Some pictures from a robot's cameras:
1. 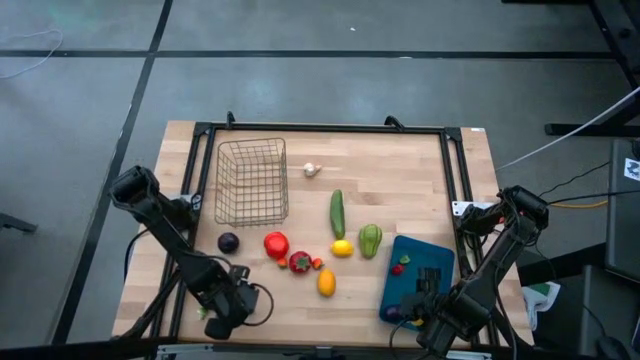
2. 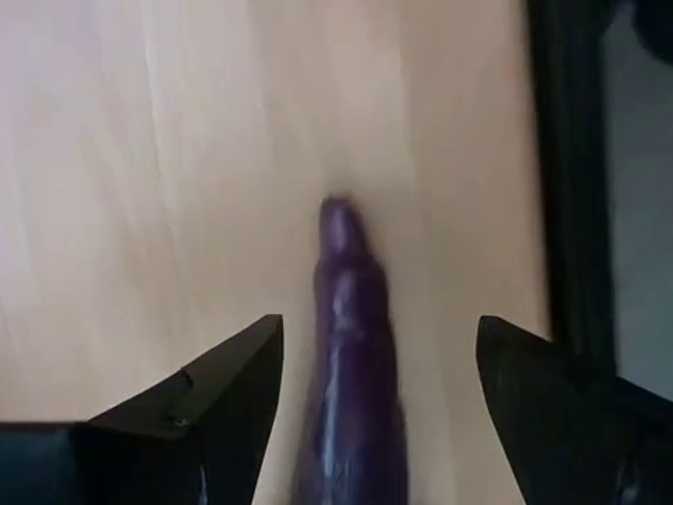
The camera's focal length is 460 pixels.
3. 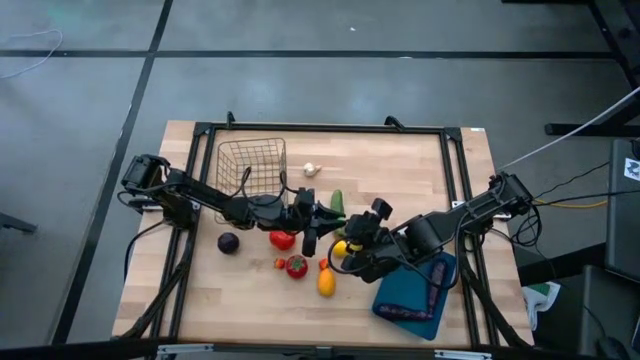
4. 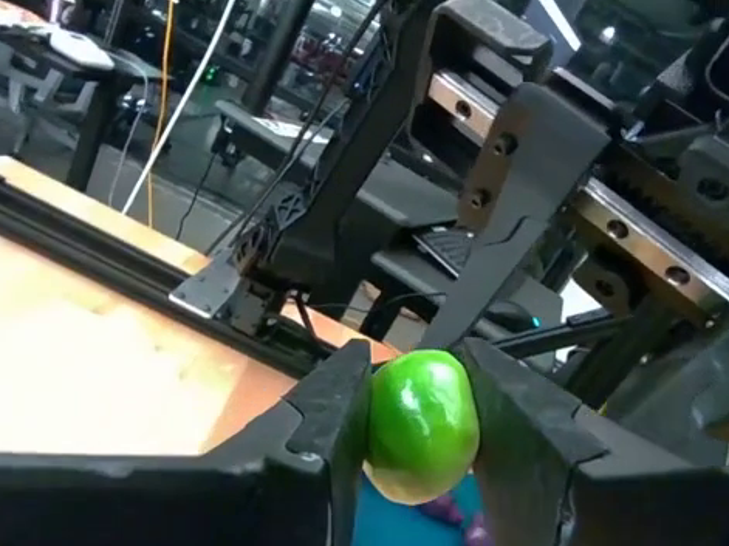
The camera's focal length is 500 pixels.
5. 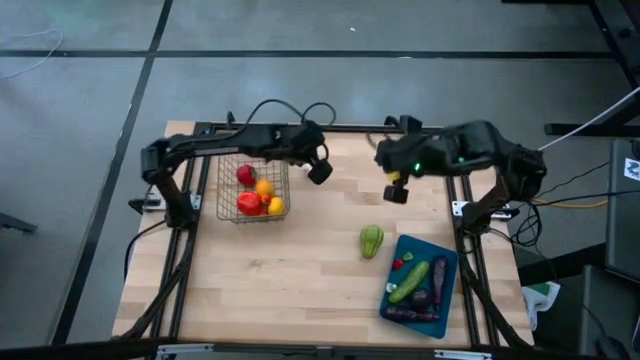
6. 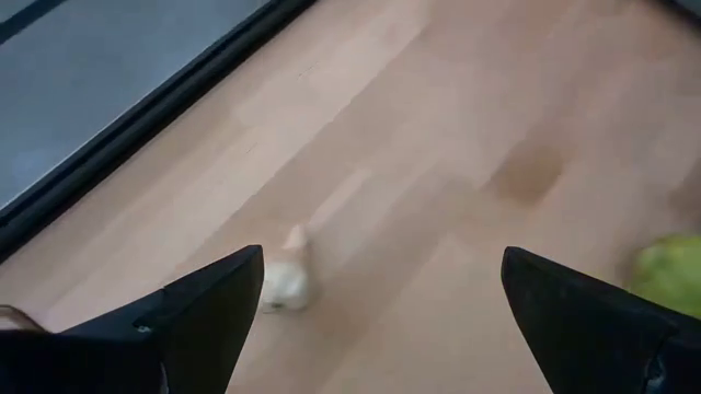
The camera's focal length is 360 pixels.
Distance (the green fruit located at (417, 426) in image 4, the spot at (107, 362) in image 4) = 41.7 centimeters
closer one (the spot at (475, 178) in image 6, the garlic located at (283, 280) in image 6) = the garlic located at (283, 280) in image 6
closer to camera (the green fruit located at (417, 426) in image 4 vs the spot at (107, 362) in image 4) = the green fruit located at (417, 426) in image 4
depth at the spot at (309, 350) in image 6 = 26.6 centimeters
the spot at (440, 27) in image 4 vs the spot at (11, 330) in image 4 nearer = the spot at (440, 27) in image 4
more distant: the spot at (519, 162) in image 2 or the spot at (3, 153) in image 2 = the spot at (519, 162) in image 2
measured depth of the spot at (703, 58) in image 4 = 13.8 centimeters
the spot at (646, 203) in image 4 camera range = 14.4 centimeters
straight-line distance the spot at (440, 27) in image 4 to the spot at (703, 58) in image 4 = 7.4 centimeters
